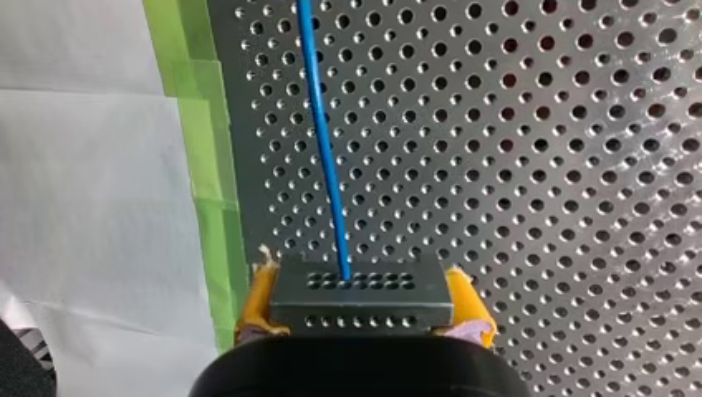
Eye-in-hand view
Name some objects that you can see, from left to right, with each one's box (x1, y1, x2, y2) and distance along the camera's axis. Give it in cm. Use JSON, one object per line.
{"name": "white paper sheet", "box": [0, 91, 217, 397], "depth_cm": 46.5}
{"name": "white paper sheet", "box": [0, 0, 162, 94], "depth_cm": 38.7}
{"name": "green tape", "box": [144, 0, 248, 351], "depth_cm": 34.6}

